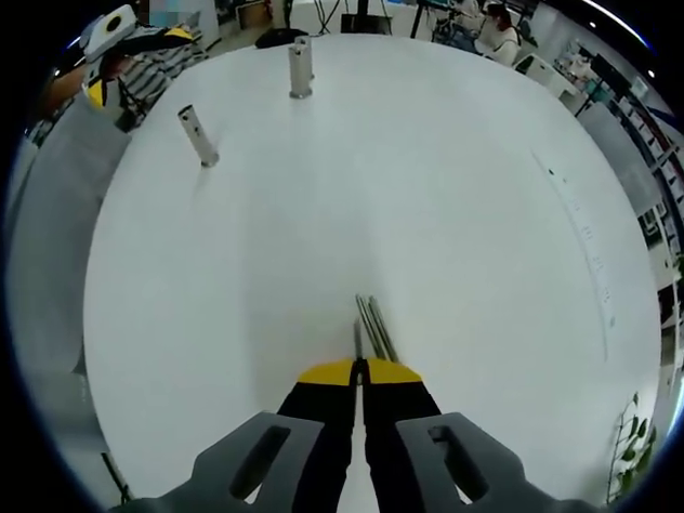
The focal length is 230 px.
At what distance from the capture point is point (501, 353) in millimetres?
123

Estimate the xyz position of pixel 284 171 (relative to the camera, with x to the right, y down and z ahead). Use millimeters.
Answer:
(-47, -68, 171)

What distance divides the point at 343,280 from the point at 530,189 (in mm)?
225

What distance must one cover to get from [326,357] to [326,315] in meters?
0.025

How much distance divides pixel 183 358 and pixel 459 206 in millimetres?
235

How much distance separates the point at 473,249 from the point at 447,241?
0.023 m

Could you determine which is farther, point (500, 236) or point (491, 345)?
point (500, 236)

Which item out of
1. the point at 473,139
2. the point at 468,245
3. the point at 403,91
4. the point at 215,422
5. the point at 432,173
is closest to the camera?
the point at 215,422

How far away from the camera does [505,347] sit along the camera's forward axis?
0.124 meters

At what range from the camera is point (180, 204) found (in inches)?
6.30

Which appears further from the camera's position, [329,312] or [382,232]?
[382,232]

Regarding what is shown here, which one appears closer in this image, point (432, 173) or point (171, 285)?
point (171, 285)

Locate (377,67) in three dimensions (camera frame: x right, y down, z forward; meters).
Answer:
(0.049, -0.285, 0.257)

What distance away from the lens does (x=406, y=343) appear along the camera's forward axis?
0.127 meters

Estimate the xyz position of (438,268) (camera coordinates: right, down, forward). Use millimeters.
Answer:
(65, 8, 145)

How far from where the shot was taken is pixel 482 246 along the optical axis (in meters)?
0.152

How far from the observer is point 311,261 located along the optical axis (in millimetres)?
145

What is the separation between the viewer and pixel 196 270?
0.459ft

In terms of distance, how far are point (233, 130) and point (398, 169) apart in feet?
0.562

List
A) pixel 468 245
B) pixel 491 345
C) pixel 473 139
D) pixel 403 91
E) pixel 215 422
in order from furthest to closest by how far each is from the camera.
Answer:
pixel 403 91
pixel 473 139
pixel 468 245
pixel 491 345
pixel 215 422

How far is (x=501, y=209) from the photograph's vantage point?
6.55 inches

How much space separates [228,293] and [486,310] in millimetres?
174

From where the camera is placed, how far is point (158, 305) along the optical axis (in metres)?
0.129
